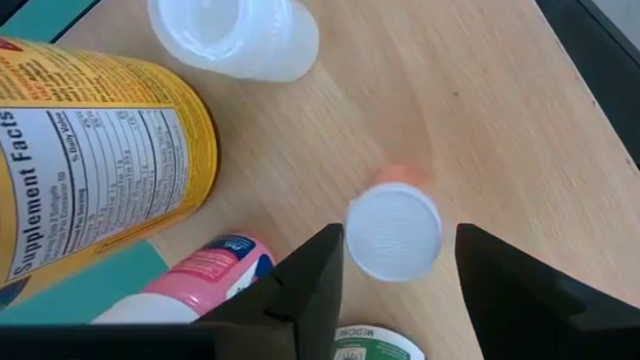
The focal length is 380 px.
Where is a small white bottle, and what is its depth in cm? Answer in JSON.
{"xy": [232, 25], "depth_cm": 9.8}
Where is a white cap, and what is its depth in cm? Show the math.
Location: (394, 228)
Opposite edges: (393, 183), (393, 280)
Size in the image = 280 - 183 = 97 px
Physical size ≈ 2.4 cm
Distance = focal length × physical size / size in the image = 380 × 2.4 / 97 = 9.4 cm
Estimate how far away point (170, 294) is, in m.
0.118
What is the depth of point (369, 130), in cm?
15.5
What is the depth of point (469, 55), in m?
0.145
